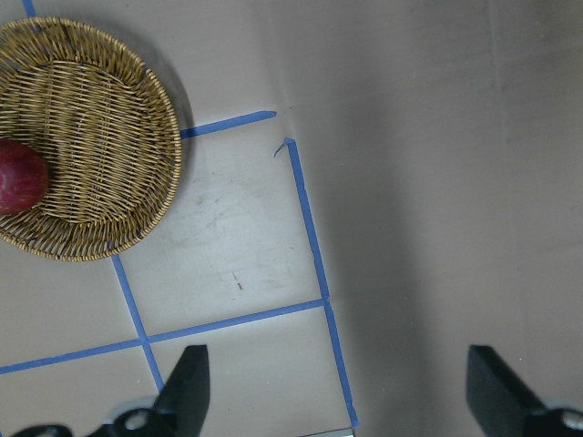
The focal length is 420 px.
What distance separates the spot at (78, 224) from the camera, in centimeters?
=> 48.5 cm
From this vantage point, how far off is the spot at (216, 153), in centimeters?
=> 47.6 cm
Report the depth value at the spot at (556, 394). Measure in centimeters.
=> 55.5 cm
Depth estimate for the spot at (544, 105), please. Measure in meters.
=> 0.471 m
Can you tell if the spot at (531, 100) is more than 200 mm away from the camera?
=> yes
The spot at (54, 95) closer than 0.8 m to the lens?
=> yes
